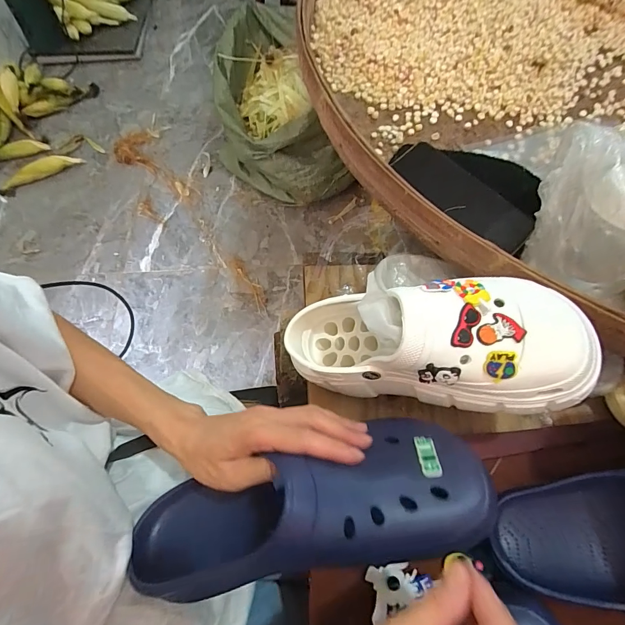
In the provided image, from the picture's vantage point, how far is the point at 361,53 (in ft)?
1.921

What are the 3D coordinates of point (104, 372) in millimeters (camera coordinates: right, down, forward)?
(-191, 55, 342)

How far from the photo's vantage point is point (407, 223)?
403 mm

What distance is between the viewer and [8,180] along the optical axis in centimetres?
154.9

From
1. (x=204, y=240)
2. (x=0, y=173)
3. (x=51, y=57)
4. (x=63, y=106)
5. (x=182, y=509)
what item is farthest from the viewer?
(x=51, y=57)

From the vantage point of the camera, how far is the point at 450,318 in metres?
0.274

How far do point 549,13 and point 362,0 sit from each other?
311 millimetres

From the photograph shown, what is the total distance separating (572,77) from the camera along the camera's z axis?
557 millimetres

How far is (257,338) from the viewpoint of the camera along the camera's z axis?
1.152 meters

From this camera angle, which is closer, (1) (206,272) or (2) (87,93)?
(1) (206,272)

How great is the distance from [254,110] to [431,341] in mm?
1267

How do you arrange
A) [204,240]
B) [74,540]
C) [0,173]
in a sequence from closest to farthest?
1. [74,540]
2. [204,240]
3. [0,173]

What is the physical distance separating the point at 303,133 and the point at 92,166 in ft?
3.206

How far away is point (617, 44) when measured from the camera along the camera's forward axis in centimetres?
58.1

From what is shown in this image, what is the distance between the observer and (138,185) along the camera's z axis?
1482 mm

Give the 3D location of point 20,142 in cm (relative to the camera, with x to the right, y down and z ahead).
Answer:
(-124.6, -72.6, 159.3)

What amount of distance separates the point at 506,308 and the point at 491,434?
174mm

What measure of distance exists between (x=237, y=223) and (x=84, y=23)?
166.5cm

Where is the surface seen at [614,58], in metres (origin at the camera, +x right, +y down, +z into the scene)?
(0.465, -0.392, 0.576)

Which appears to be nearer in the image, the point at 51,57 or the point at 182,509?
the point at 182,509

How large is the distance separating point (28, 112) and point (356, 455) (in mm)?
2268

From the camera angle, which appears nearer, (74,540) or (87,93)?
(74,540)

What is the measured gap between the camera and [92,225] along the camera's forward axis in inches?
54.66
